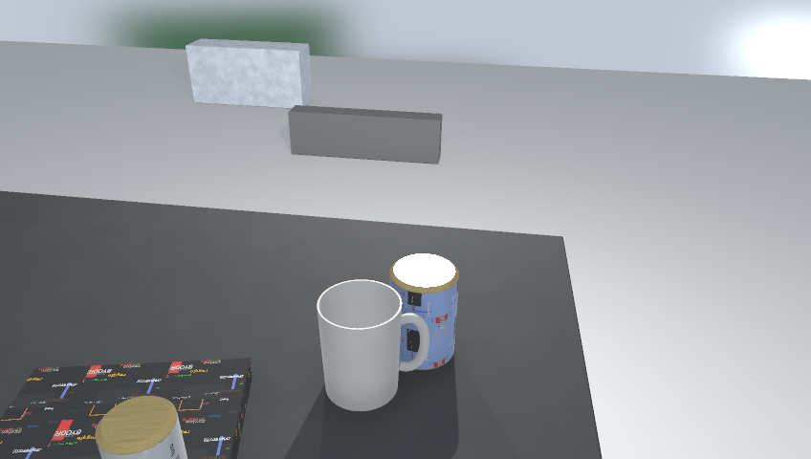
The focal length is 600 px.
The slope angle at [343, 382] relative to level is 88 deg.
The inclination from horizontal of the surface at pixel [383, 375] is 88 deg.
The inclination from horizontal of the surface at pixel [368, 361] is 88 deg.
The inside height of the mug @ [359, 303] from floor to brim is 0.104 m.
